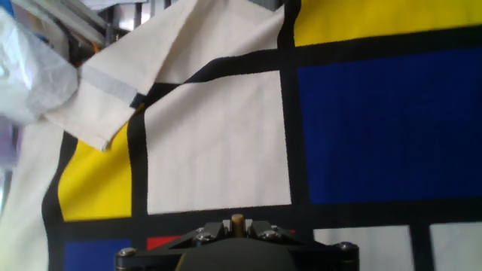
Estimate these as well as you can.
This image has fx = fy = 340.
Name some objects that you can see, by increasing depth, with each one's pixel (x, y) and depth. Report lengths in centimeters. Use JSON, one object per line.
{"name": "white plastic bag", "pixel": [35, 80], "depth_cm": 37.4}
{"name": "colorful geometric cloth", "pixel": [358, 122], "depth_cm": 37.6}

